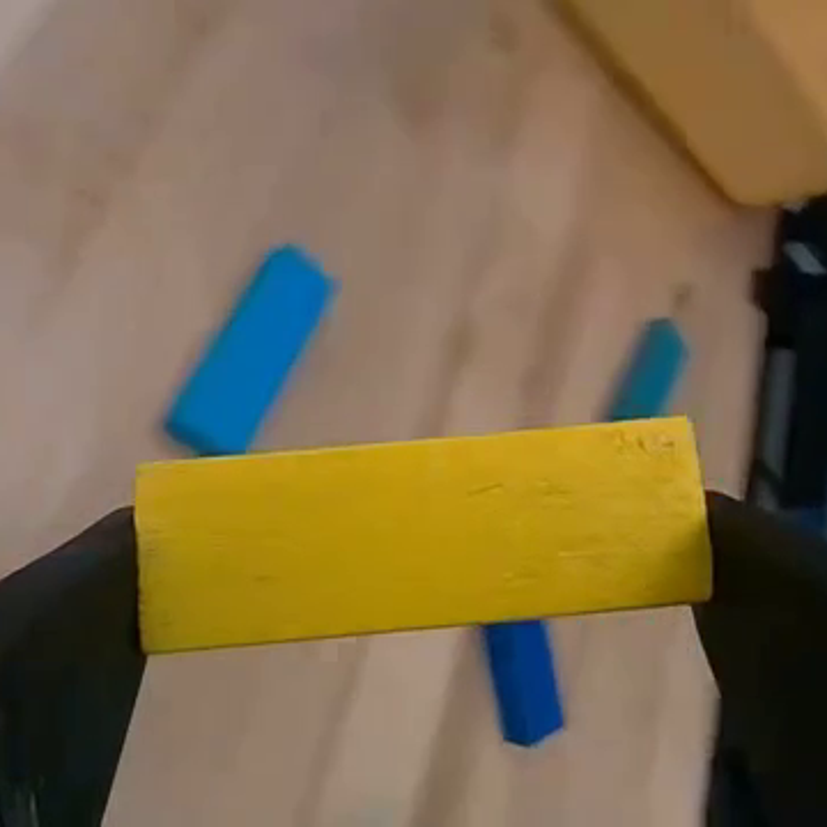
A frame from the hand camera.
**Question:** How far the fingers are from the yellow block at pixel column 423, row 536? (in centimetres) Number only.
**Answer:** 1.6

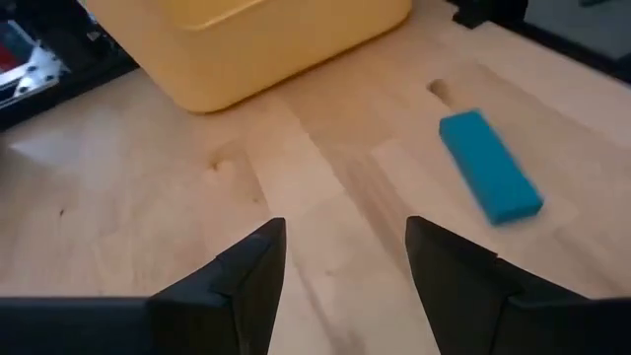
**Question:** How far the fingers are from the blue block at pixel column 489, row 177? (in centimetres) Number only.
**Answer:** 9.6

